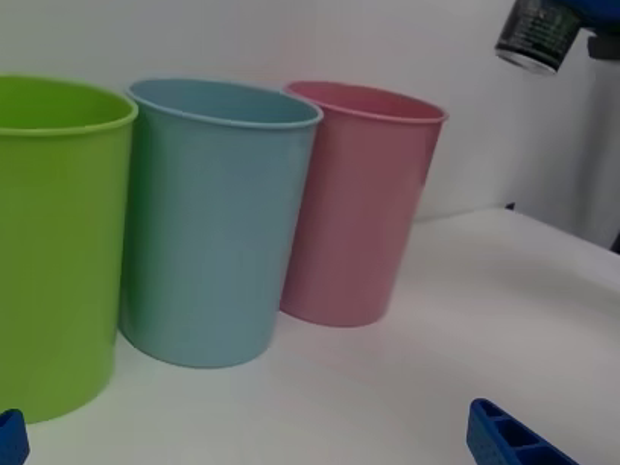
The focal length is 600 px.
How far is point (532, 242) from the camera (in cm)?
91.8
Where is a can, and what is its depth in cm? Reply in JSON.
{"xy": [546, 2], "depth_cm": 44.0}
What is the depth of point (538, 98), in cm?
100.3
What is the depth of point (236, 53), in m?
0.613
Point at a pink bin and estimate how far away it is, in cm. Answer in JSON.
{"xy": [354, 207], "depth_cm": 56.2}
